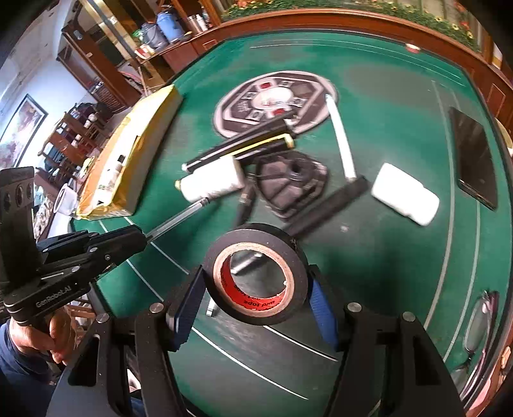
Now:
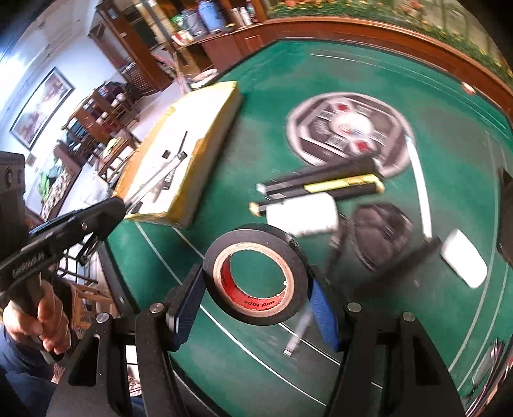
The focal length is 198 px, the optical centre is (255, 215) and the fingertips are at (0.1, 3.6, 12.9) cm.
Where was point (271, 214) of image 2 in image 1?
[182, 183]
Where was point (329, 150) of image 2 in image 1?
[247, 123]
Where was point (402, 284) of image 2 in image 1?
[324, 230]
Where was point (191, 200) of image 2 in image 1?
[135, 190]
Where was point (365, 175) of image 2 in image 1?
[278, 136]
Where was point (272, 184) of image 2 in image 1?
[193, 161]
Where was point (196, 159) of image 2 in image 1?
[134, 153]
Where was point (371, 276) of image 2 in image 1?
[282, 224]
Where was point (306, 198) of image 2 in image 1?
[210, 164]
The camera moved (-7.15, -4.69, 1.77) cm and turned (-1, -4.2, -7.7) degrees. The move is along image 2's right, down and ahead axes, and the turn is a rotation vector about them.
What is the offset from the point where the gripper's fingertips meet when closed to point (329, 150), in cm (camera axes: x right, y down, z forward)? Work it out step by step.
Match in image 1: (247, 123)
Lens distortion: too large to triangulate
Estimated depth ≈ 23.1 cm
Right of the camera ≈ 9.5 cm
Down from the camera ≈ -8.4 cm
Offset = (right, down, depth) - fingertips = (9.5, -8.4, 23.1) - (0.1, 3.6, 12.9) = (9.4, -12.0, 10.2) cm
Between the fingers? no
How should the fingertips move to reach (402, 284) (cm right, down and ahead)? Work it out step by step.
Match in image 1: (324, 230)
Lens distortion: too large to triangulate
Estimated depth ≈ 14.2 cm
Right of the camera ≈ 14.2 cm
Down from the camera ≈ 6.6 cm
Offset = (right, down, depth) - fingertips = (14.2, 6.6, 14.2) - (0.1, 3.6, 12.9) = (14.1, 3.0, 1.3) cm
Between the fingers? no
